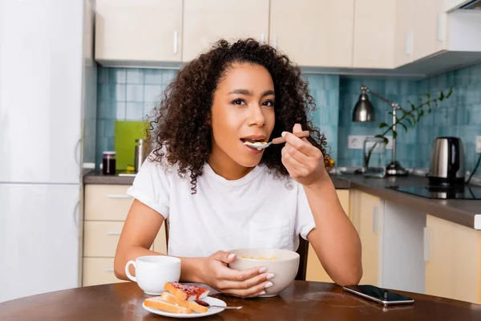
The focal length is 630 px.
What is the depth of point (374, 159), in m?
3.65
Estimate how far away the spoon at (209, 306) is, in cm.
104.5
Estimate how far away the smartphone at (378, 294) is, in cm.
115.3
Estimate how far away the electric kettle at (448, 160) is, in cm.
293.4
